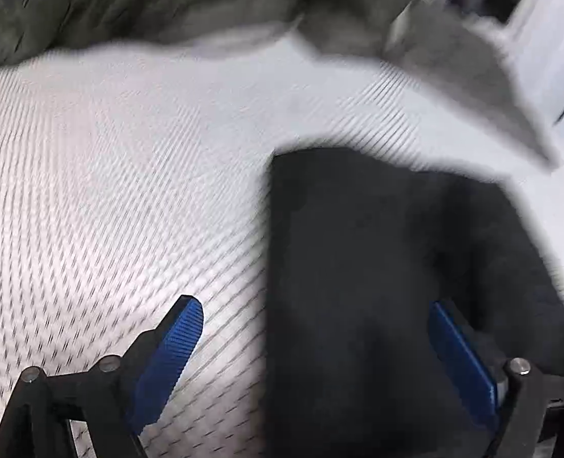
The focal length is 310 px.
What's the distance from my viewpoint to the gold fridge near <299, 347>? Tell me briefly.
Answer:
This image doesn't seem to have a gold fridge in it.
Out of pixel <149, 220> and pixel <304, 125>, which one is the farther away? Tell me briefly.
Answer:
Looks like pixel <304, 125>.
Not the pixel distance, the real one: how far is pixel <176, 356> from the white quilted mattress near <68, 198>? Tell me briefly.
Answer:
~15.6cm
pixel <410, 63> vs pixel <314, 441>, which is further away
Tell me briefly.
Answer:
Pixel <410, 63> lies farther out.
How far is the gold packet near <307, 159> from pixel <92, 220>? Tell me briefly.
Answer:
I can't see the gold packet here.
